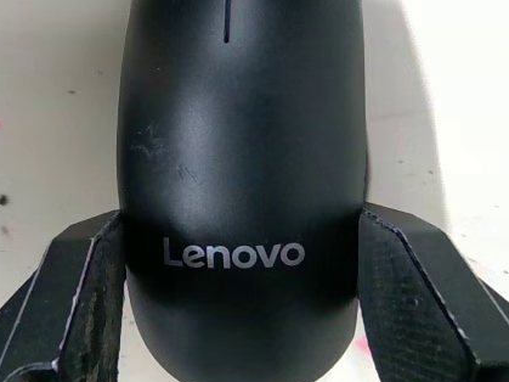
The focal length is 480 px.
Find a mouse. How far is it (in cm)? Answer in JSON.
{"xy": [243, 123], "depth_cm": 8.9}
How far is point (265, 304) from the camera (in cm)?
8.7
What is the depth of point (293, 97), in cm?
9.0
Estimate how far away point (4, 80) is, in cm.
14.9
